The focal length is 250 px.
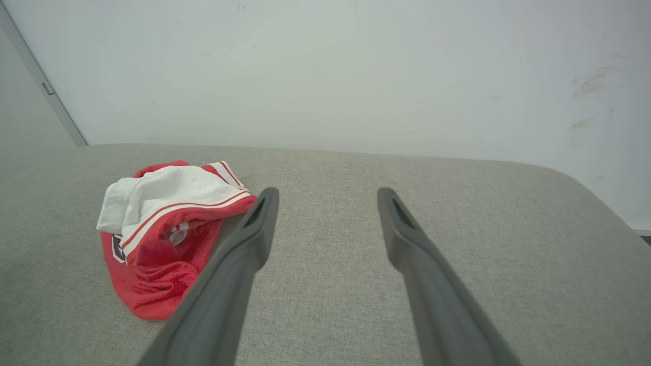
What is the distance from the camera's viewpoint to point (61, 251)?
287mm

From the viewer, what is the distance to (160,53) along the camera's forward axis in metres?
0.589

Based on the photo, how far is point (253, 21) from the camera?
521mm

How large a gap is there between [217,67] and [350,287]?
0.581 metres

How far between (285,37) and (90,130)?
2.382 ft

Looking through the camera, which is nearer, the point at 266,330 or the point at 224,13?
the point at 266,330

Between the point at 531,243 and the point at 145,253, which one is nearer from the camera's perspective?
the point at 145,253

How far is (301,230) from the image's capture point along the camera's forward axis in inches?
11.85

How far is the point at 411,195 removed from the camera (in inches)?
13.88

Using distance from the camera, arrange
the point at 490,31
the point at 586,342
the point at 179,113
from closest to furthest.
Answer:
1. the point at 586,342
2. the point at 490,31
3. the point at 179,113

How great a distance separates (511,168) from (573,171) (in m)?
0.337

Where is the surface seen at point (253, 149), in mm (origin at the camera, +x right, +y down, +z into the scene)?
(-145, -63, 507)

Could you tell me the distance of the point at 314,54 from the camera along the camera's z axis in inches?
21.16

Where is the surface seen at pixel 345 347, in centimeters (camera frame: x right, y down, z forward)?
(1.8, 13.9, 20.2)

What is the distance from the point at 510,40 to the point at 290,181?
1.660 feet

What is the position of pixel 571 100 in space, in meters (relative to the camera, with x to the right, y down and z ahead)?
(0.533, -0.171, 0.508)

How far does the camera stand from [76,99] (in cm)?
70.7

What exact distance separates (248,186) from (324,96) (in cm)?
31.3

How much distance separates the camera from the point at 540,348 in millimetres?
195

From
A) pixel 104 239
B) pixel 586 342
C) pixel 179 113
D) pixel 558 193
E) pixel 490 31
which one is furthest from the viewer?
pixel 179 113

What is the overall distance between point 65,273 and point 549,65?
0.847 meters

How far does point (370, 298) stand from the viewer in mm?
233

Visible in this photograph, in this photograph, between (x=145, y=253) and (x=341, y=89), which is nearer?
(x=145, y=253)
